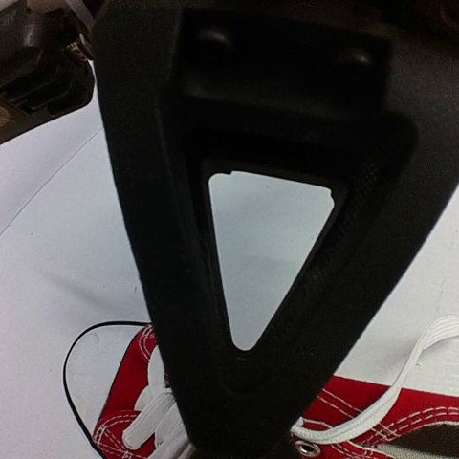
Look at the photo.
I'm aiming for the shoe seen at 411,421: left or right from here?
right

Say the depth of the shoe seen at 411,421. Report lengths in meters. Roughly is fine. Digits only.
0.08

